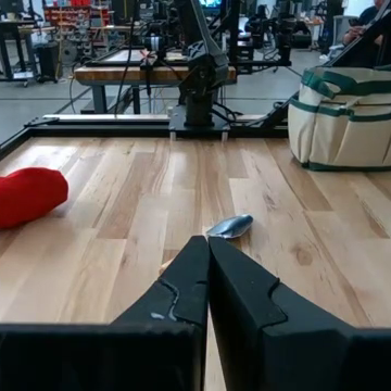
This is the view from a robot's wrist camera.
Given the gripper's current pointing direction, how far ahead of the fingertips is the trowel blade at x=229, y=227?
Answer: 28.0 cm
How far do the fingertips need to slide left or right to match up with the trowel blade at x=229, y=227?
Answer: 5.0 cm right
